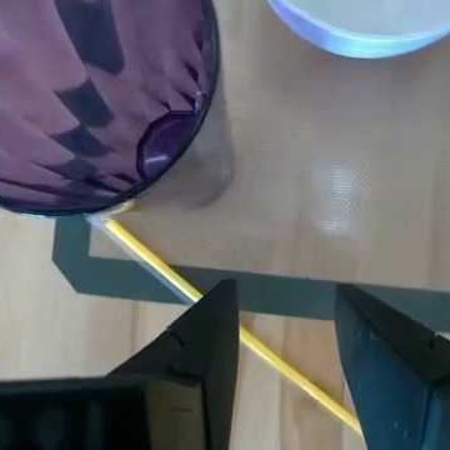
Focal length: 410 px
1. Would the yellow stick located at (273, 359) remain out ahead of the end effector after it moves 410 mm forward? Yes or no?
no
